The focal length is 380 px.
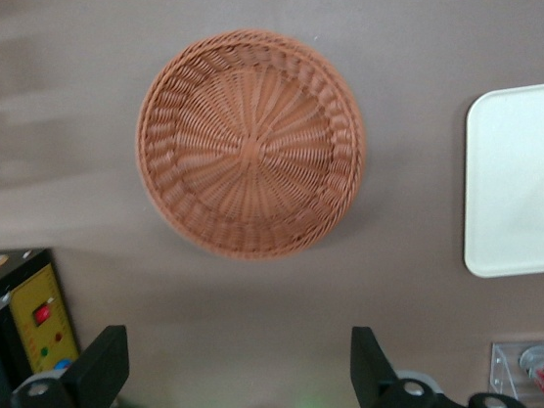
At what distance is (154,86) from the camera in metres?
0.47

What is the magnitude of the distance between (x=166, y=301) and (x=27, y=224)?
254 millimetres

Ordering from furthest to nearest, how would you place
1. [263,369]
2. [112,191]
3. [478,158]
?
[263,369] > [112,191] > [478,158]

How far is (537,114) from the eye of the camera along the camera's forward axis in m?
0.50

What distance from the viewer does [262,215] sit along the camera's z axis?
558 mm

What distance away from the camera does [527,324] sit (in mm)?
592

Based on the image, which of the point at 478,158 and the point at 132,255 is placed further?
the point at 132,255

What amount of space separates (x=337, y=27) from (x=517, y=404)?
0.48 m

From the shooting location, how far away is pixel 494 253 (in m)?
0.56

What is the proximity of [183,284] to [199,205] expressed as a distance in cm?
14.5

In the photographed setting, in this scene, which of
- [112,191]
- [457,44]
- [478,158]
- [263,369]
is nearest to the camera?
[457,44]

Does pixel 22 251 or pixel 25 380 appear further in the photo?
pixel 22 251

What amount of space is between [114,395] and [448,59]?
20.53 inches

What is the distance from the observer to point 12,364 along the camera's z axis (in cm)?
52.9

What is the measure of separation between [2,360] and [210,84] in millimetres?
479

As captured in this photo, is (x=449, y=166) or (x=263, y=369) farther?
(x=263, y=369)

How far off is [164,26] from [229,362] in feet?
1.76

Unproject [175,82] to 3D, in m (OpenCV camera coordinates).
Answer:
(-0.123, -0.154, 0.483)

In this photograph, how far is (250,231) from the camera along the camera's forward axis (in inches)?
21.84

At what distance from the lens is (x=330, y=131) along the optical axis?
1.678 ft

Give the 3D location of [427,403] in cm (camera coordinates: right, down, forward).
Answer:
(4.0, 5.2, 9.7)

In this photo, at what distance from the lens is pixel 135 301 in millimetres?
632

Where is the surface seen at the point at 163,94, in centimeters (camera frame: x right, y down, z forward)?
(-13.8, -14.0, 48.5)
